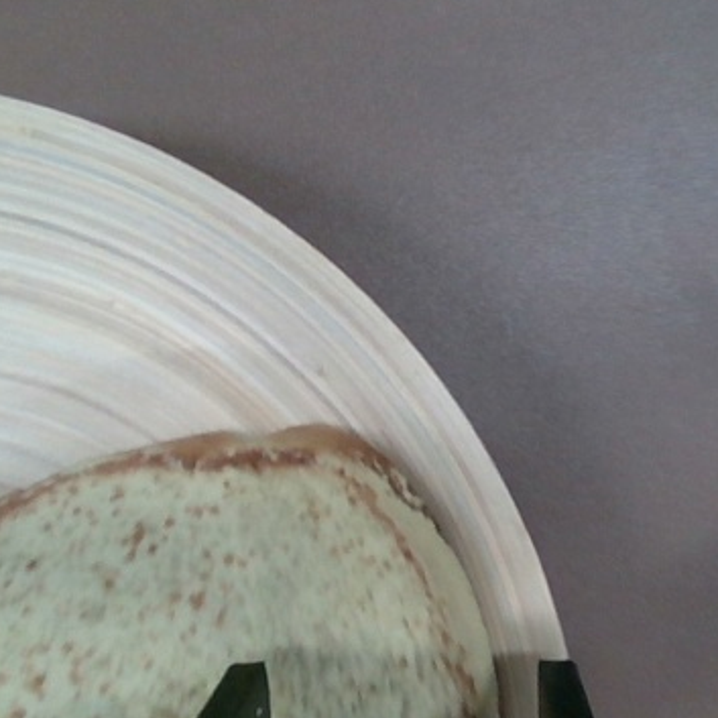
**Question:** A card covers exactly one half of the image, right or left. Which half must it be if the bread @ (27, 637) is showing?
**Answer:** Right.

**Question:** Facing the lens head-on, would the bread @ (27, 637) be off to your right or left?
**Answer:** Right.

